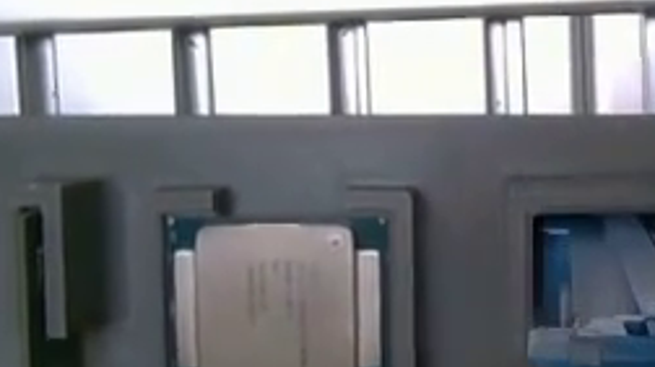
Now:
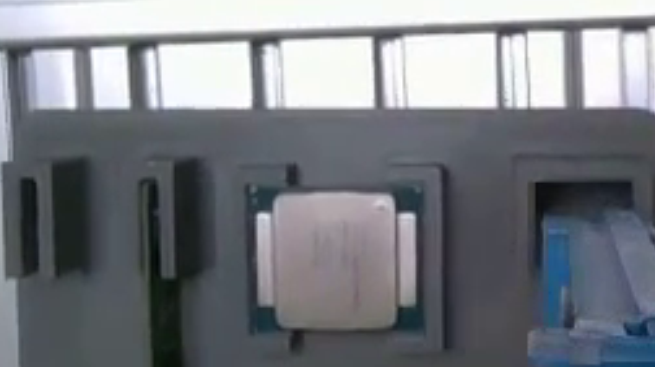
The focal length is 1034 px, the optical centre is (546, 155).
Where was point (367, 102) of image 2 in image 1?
[321, 108]
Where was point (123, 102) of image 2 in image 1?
[11, 108]
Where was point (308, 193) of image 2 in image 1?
[241, 225]
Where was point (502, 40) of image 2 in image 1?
[492, 28]
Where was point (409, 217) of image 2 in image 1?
[371, 255]
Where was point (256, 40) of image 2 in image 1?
[181, 28]
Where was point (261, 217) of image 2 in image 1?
[181, 256]
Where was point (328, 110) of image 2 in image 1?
[270, 117]
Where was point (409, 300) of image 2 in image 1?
[371, 362]
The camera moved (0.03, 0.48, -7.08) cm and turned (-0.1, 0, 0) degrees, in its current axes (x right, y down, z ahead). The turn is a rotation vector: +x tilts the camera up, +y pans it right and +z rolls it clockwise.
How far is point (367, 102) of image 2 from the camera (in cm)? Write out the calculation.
Match in image 1: (321, 108)
Lens distortion: small
Without the rotation = (321, 108) rotated by (0.1, 0, 0) degrees = (321, 106)
Parallax in x = 321 − 367 = -46 px
Pixels from centre = 321 − 546 = -225 px
Depth = (focal length × move right − pixels from centre × move ahead) ÷ parallax = (1034 × 0.03 − (-225) × (-7.08)) ÷ (-46) = (31.02 − 1593) ÷ (-46) = -1561.98 ÷ (-46) = 34.0 cm
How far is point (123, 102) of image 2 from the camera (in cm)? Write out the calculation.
Match in image 1: (11, 108)
Lens distortion: small
Without the rotation = (11, 108) rotated by (0.1, 0, 0) degrees = (11, 106)
Parallax in x = 11 − 123 = -112 px
Pixels from centre = 11 − 546 = -535 px
Depth = (focal length × move right − pixels from centre × move ahead) ÷ parallax = (1034 × 0.03 − (-535) × (-7.08)) ÷ (-112) = (31.02 − 3787.8) ÷ (-112) = -3756.78 ÷ (-112) = 33.5 cm
